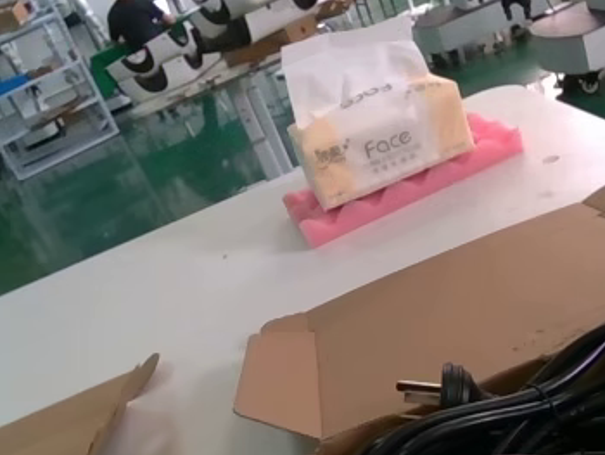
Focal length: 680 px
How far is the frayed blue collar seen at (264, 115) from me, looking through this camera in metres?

The camera can't see the frayed blue collar from here.

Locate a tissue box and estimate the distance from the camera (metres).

(375, 135), 0.63 m

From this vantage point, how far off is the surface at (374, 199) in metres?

0.66 m

